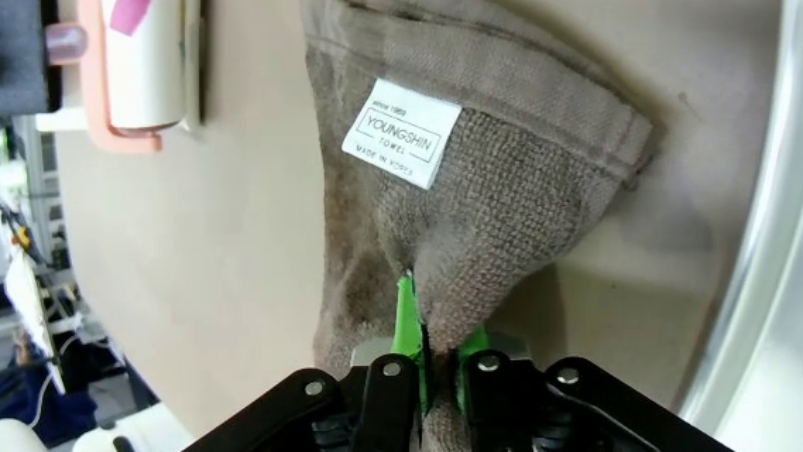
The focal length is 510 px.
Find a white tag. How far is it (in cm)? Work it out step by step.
Location: (401, 129)
Opposite edges: (384, 169), (418, 93)
Size in pixels = √((418 − 384)² + (169 − 93)²) = 83 px
Physical size ≈ 2.4 cm
Depth = focal length × physical size / size in pixels = 510 × 2.4 / 83 = 14.7 cm
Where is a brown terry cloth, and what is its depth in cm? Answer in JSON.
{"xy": [546, 143], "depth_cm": 12.5}
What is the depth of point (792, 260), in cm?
11.2
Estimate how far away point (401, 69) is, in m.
0.149
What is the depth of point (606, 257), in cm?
14.7
